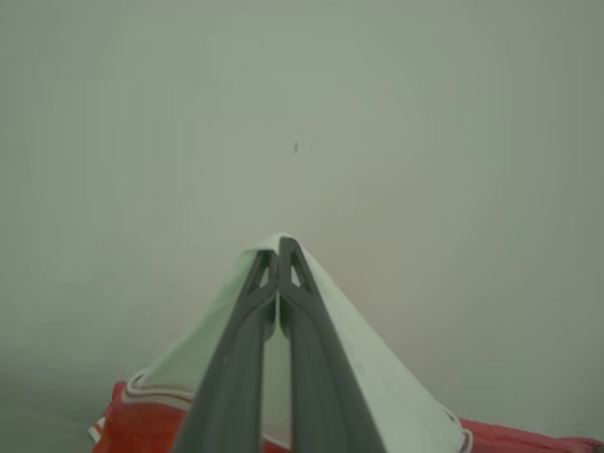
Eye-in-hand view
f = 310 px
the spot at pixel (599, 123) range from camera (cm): 49
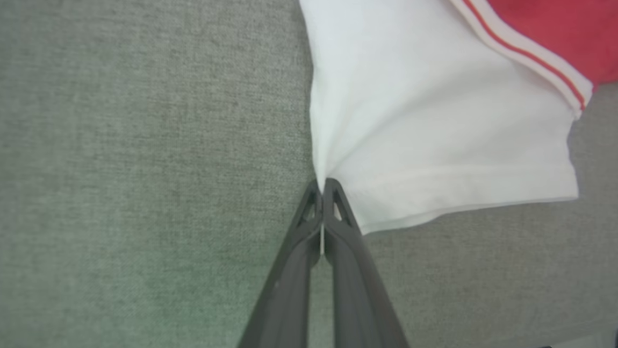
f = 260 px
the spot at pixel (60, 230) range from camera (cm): 9
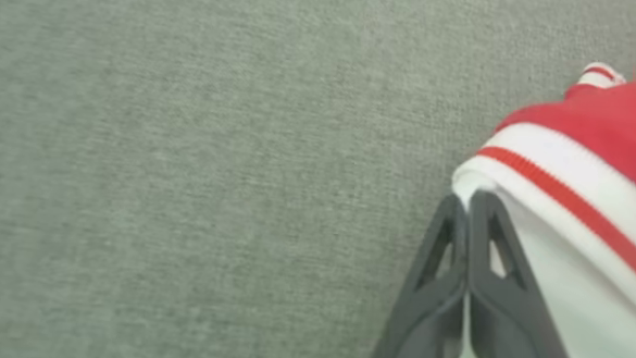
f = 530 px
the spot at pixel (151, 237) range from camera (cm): 15
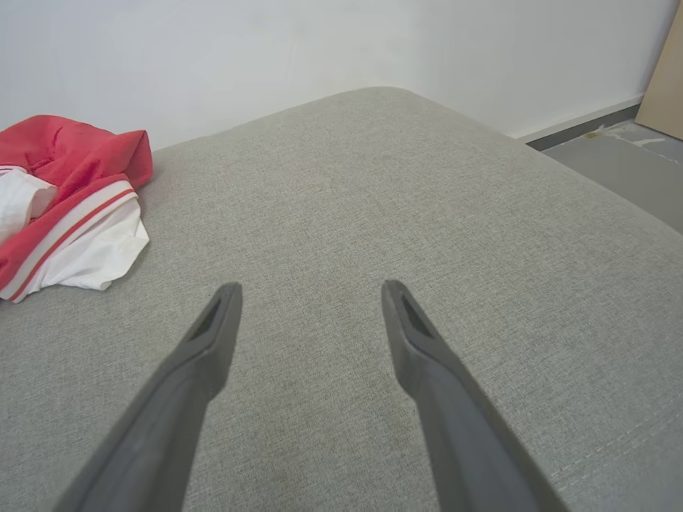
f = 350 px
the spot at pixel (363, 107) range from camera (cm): 46
